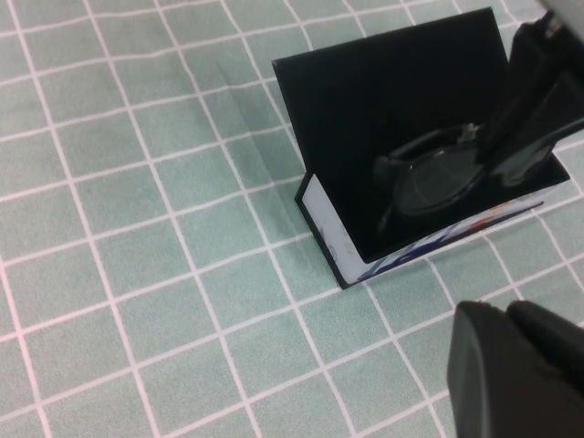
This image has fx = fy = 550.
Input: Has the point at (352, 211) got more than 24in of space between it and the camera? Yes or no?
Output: No
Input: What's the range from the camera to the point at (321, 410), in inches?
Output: 11.9in
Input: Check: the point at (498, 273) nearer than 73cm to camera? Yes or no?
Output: Yes
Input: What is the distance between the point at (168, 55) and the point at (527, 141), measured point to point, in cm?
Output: 24.1cm
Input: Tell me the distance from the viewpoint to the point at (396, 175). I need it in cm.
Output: 30.1cm
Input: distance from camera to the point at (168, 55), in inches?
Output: 15.1in
